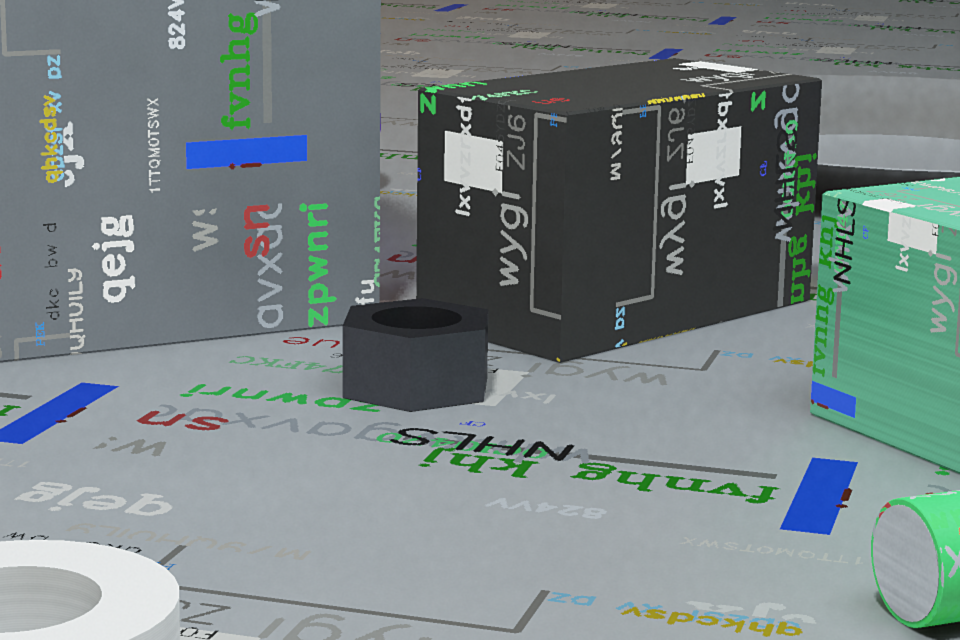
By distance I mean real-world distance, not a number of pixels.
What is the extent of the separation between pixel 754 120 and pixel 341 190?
0.423ft

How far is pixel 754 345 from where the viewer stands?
0.632 meters

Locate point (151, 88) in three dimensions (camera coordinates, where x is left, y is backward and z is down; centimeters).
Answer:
(9.4, -60.1, -6.6)

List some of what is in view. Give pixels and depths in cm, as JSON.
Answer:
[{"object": "nut", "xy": [415, 354], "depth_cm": 55.6}]

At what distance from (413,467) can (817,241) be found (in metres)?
0.305

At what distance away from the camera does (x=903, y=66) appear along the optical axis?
126.5 centimetres

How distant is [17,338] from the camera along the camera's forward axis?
1.968 feet

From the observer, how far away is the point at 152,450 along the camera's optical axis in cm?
52.5

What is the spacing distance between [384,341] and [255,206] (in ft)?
0.282

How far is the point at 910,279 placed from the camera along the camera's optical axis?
1.715ft

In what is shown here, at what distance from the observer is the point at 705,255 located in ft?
2.115

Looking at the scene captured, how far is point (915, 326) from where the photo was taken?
523 millimetres

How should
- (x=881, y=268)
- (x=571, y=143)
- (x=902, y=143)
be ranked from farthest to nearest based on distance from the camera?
(x=902, y=143)
(x=571, y=143)
(x=881, y=268)

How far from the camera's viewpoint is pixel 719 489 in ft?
1.649

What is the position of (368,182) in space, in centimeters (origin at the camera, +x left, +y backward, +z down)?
(3.4, -63.8, -4.2)

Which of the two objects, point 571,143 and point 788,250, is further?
point 788,250

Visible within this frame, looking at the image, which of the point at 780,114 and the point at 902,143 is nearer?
the point at 780,114

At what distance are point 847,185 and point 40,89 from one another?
0.355 m
